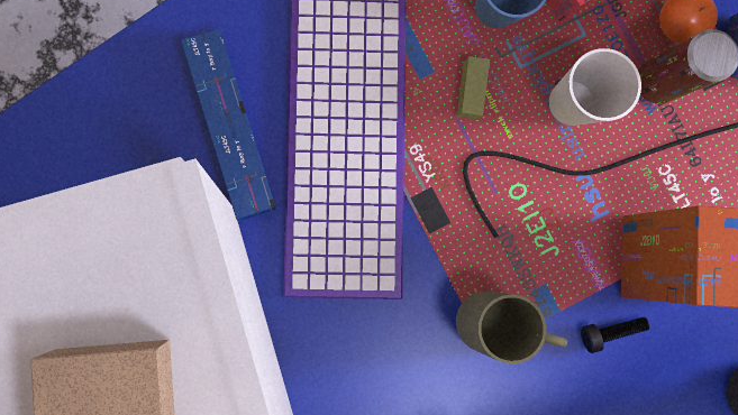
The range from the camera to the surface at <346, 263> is 95.6 cm.
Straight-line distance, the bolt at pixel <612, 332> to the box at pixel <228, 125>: 47.5 cm.
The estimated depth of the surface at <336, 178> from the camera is 96.0 cm.
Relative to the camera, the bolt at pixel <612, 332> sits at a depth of 97.8 cm.
